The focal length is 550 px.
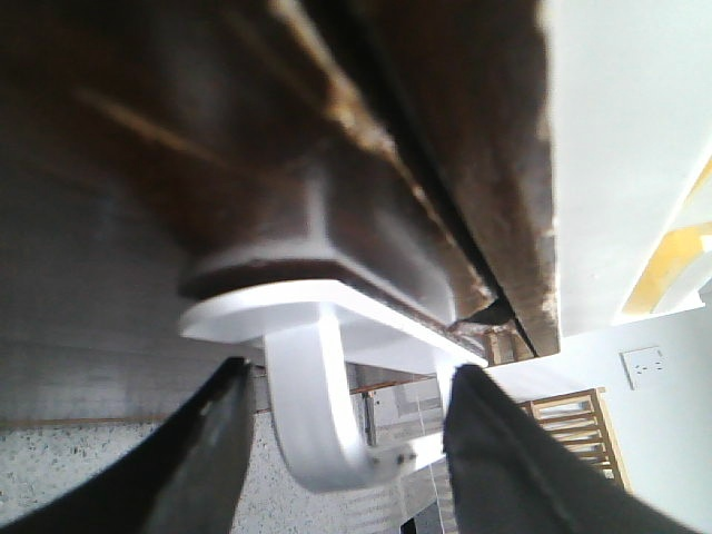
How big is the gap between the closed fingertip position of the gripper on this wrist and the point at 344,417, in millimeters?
10

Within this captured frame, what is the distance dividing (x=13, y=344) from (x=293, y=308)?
5.2 centimetres

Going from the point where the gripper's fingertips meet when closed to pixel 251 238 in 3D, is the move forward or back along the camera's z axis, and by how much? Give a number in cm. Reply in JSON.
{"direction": "back", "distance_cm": 4.0}

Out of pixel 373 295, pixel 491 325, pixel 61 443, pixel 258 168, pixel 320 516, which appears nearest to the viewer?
pixel 258 168

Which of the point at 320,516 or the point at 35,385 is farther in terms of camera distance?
the point at 320,516

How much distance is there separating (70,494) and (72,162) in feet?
0.131

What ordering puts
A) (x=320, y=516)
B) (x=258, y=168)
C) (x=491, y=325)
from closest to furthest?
(x=258, y=168) → (x=491, y=325) → (x=320, y=516)

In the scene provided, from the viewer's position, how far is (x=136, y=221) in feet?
0.214

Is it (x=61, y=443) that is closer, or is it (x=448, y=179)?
(x=448, y=179)

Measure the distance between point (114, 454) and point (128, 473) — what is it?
22.6 cm

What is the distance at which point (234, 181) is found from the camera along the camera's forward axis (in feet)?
0.201

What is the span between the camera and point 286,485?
16.83 inches

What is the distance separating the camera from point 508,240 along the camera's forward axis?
0.101m

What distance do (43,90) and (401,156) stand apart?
0.036 metres

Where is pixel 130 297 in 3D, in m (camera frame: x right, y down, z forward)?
(-0.036, 0.008, 0.088)

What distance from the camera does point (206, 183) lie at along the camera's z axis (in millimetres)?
60

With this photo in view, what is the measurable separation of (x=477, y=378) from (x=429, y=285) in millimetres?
25

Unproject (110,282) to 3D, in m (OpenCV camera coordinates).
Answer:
(-0.036, 0.005, 0.081)

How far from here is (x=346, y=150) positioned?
0.060 m

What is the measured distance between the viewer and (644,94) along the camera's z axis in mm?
69

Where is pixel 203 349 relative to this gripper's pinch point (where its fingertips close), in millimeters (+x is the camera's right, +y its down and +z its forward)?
(-37, -7, 17)

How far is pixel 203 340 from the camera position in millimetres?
125

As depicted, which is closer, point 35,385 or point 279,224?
point 279,224

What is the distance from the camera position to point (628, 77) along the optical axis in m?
0.064

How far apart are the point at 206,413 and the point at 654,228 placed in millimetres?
107

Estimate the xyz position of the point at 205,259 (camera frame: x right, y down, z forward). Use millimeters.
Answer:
(-22, 2, 80)

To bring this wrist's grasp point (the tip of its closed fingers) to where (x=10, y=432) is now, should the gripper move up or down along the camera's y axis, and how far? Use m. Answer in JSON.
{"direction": "down", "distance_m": 0.040}
